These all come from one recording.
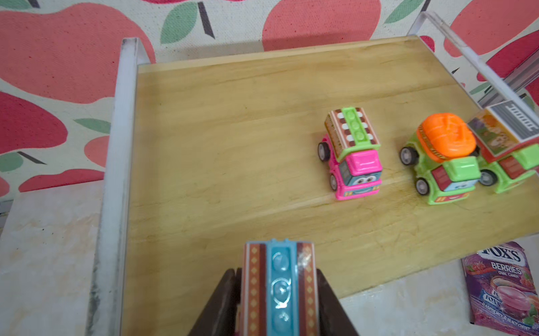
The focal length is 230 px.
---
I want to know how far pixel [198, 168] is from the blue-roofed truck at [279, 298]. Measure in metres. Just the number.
0.104
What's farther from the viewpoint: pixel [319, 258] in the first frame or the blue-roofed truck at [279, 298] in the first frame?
pixel [319, 258] in the first frame
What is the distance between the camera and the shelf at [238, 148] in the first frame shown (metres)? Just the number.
0.164
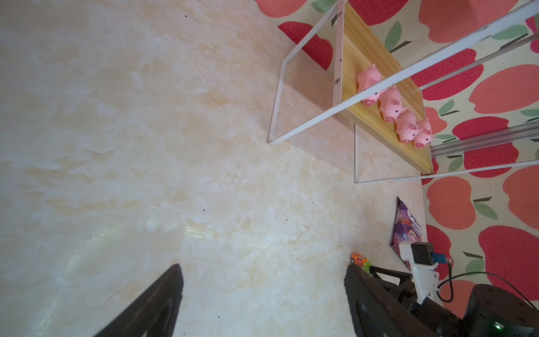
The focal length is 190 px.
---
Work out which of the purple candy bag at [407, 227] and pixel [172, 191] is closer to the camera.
pixel [172, 191]
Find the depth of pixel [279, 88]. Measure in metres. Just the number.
0.415
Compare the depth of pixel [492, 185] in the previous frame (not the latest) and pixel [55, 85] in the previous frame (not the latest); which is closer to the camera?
pixel [492, 185] in the previous frame (not the latest)
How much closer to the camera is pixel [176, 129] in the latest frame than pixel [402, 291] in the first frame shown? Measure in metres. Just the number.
0.161
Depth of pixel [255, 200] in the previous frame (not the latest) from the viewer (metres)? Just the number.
0.148
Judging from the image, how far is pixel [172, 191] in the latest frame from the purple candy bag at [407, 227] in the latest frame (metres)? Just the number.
0.638
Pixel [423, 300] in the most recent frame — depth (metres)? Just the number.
0.326
